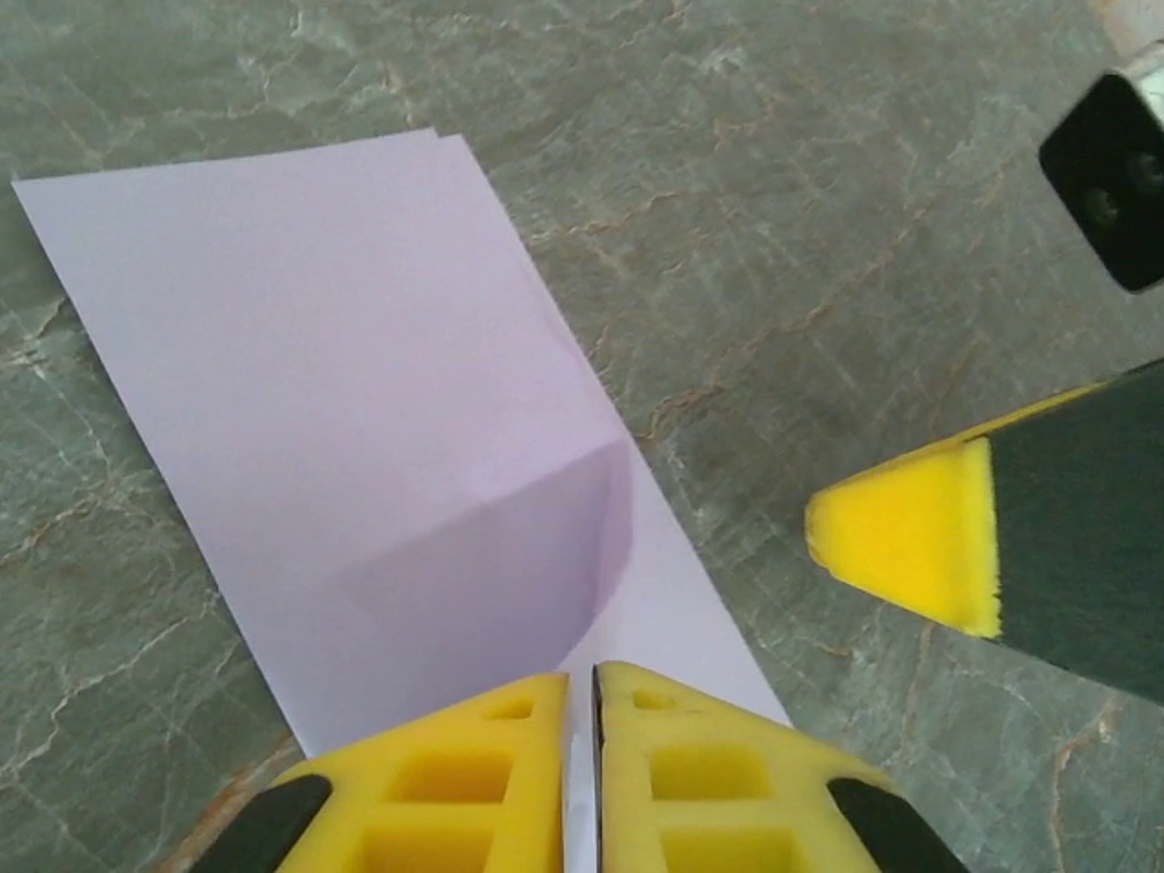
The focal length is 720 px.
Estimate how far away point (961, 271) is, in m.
0.28
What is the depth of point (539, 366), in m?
0.18
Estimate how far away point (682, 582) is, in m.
0.17
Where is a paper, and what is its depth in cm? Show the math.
Position in the image: (426, 510)
Edge pixels: (215, 575), (589, 367)
Apparent size = √((589 − 215)² + (575 − 367)²) = 428 px
True size ≈ 9.7 cm
Depth = focal length × true size ÷ apparent size = 720 × 9.7 ÷ 428 = 16.3 cm
